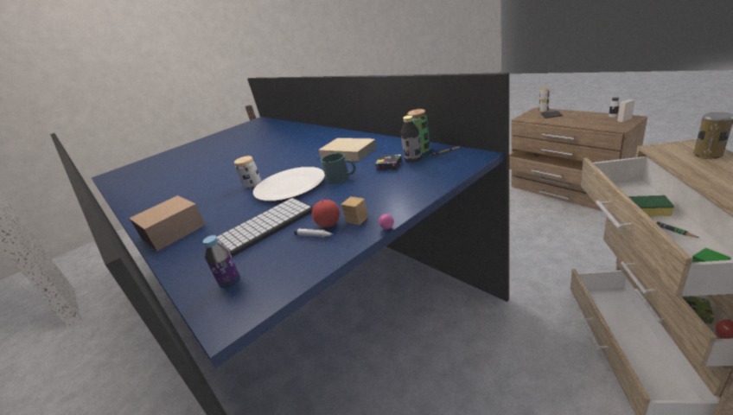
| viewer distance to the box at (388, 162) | 1.26m. |
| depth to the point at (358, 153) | 1.40m. |
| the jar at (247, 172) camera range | 1.33m. |
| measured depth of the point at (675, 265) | 0.80m. |
